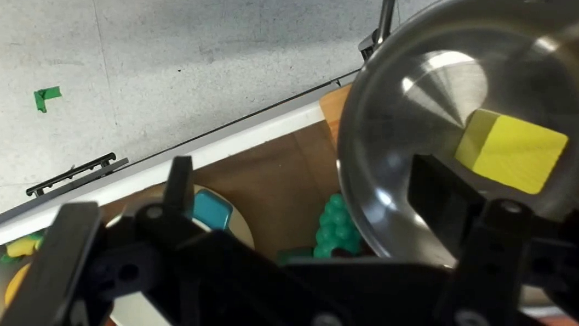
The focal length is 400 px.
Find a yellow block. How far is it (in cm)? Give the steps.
Pixel: (515, 150)
Edges: (498, 183), (521, 119)
Apparent size = sqrt((521 - 498)^2 + (183 - 119)^2) = 68 px
Actual size: about 3.4 cm
Depth = focal length * actual size / apparent size = 400 * 3.4 / 68 = 20.0 cm
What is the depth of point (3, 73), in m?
0.981
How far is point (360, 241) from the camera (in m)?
0.342
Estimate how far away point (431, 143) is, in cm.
22.3
